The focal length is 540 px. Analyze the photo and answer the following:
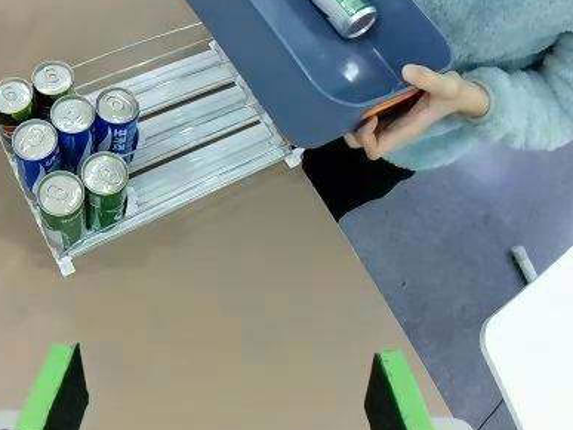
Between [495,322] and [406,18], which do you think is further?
[495,322]

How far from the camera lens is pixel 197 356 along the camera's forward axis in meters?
0.646

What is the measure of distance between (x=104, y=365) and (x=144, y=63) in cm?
45.1

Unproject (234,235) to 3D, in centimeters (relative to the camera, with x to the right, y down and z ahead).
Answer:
(-7.0, 2.7, 71.9)

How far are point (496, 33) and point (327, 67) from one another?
210mm

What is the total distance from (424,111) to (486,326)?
442mm

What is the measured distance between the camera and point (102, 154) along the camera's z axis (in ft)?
1.823

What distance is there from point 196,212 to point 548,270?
2.110 feet

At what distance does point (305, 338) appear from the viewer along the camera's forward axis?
69.9 centimetres

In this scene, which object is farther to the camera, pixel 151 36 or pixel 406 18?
pixel 151 36

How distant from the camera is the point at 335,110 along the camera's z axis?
47.6 cm

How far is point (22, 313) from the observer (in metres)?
0.594

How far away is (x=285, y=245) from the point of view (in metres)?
0.737

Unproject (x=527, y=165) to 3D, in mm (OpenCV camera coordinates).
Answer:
(1097, -219, 2245)

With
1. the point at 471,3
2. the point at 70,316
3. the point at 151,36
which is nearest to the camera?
the point at 471,3

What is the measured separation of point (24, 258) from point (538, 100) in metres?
0.667

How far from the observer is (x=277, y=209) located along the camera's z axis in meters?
0.753

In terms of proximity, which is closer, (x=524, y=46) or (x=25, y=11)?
(x=524, y=46)

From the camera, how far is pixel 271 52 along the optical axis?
19.33 inches

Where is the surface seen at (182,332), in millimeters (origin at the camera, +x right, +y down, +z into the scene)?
(-128, 149, 651)

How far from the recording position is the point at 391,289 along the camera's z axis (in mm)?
1807

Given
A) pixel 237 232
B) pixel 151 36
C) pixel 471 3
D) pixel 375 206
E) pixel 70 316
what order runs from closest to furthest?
pixel 471 3 → pixel 70 316 → pixel 237 232 → pixel 151 36 → pixel 375 206

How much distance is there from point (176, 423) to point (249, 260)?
23.5 cm
